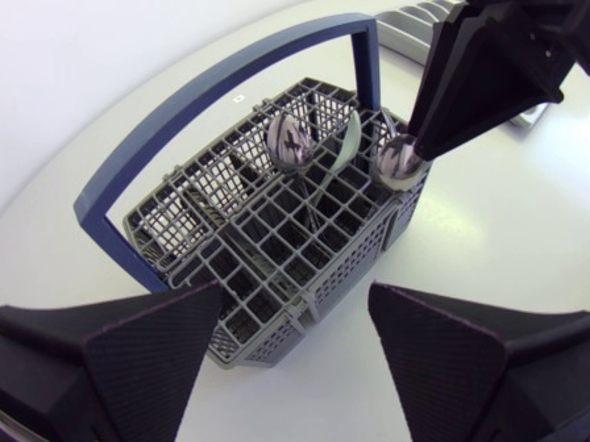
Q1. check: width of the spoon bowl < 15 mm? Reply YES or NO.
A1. NO

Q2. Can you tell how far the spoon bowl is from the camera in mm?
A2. around 191 mm

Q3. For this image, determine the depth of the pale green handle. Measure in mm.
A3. around 185 mm

